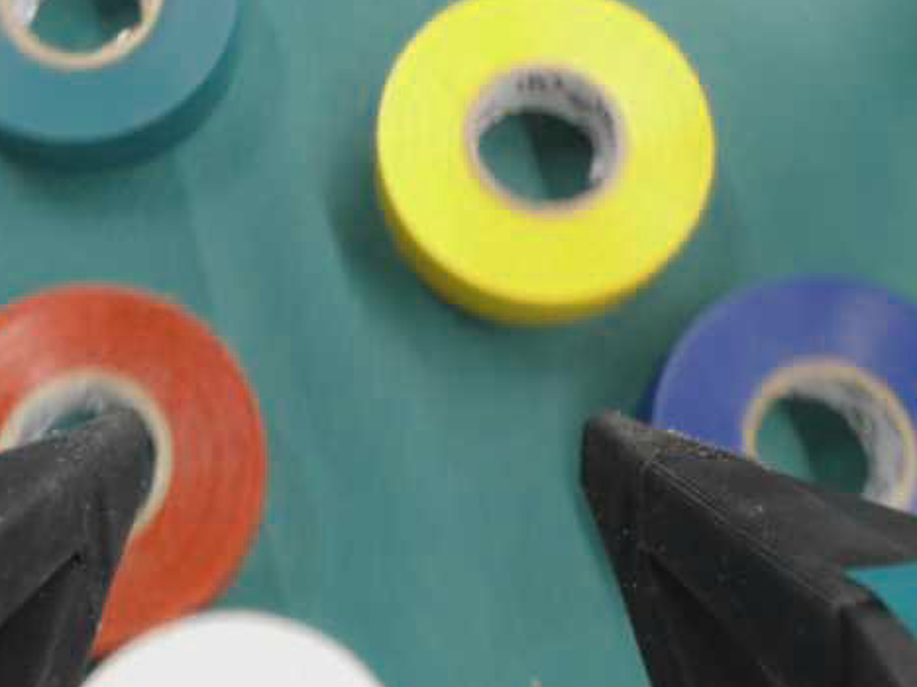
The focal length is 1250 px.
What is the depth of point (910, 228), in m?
0.290
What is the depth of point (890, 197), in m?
0.292
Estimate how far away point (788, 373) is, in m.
0.260
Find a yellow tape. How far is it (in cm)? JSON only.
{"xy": [560, 50], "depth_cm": 27.7}
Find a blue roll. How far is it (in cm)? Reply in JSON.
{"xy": [110, 105], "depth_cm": 27.3}
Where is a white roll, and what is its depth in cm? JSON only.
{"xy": [256, 682], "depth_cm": 24.1}
